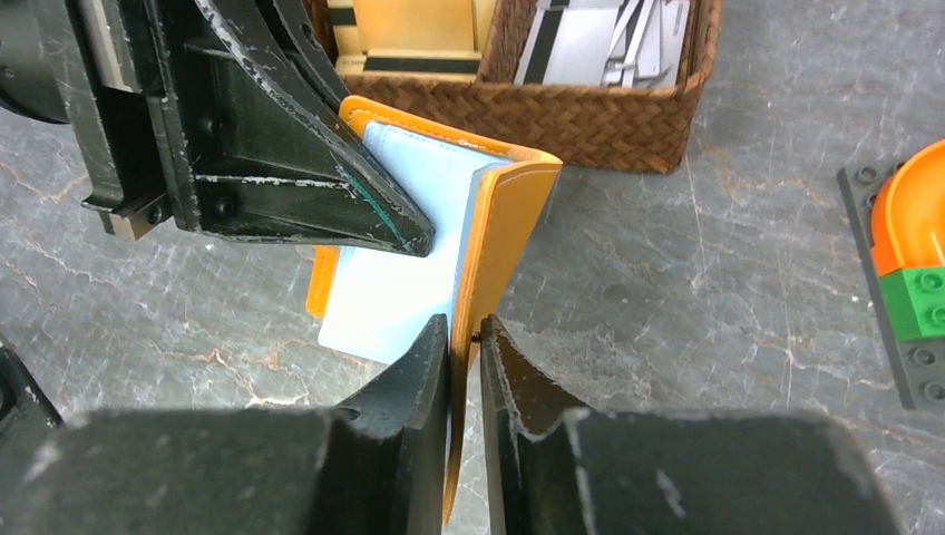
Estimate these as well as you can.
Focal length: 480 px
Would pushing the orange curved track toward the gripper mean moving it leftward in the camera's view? yes
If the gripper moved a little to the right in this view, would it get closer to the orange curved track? yes
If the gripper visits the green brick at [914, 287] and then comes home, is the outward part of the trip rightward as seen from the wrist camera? yes
